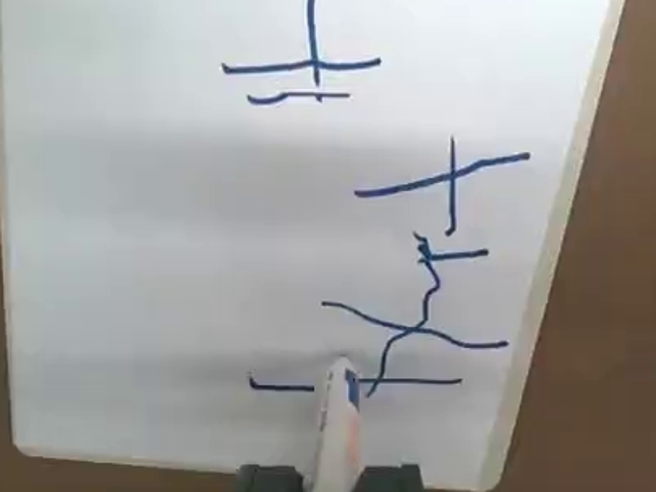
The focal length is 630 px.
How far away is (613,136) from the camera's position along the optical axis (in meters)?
0.243

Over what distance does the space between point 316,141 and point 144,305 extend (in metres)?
0.097

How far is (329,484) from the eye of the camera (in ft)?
0.454

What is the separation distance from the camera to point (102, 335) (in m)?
0.264

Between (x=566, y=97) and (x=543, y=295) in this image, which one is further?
(x=543, y=295)

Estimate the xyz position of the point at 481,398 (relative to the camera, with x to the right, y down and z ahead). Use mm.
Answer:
(69, 69, 273)

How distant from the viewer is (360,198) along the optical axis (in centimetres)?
24.8

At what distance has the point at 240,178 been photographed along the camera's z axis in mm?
246

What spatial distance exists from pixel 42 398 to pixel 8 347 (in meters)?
0.026

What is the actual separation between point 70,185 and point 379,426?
0.162 m

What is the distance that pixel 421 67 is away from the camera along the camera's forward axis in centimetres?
23.5

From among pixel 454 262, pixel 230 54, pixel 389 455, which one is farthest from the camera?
pixel 389 455

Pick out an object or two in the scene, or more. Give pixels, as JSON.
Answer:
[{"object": "blue pen", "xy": [332, 468]}]

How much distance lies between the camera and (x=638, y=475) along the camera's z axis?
0.941 ft

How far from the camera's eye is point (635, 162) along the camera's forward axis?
246mm

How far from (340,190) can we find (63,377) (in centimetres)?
14.2

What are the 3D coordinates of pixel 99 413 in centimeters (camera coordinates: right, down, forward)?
(-9.9, 7.3, 27.4)

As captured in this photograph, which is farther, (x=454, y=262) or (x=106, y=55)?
(x=454, y=262)
